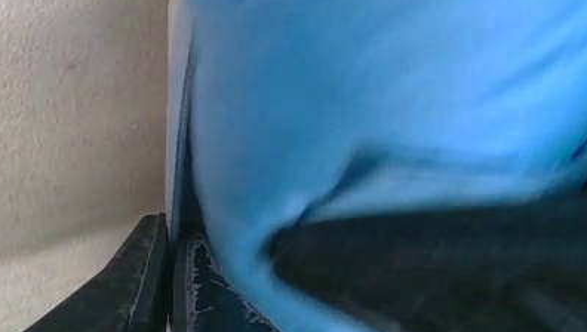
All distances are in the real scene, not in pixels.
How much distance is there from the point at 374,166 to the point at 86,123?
0.219ft

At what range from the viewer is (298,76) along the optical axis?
0.114 metres

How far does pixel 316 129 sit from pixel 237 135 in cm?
1.5

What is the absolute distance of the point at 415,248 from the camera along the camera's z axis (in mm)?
110

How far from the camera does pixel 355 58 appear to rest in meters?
0.114

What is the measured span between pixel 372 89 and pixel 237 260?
4.1 centimetres

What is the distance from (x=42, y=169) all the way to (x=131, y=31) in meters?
0.038

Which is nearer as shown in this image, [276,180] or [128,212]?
[276,180]

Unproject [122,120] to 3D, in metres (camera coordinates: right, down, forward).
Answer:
(-0.040, -0.011, 0.144)

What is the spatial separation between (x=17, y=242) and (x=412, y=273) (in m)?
0.092

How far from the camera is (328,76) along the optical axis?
0.114 meters

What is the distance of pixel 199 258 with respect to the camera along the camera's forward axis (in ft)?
0.372

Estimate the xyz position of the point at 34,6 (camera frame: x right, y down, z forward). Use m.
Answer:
(-0.053, -0.033, 0.124)

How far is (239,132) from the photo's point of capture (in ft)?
0.387

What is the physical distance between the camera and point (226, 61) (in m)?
0.116

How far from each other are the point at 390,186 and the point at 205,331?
0.046 m

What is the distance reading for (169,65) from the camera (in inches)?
5.55

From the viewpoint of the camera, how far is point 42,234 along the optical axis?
0.487 feet

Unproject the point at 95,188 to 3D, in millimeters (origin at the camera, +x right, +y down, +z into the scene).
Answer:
(-48, 6, 149)
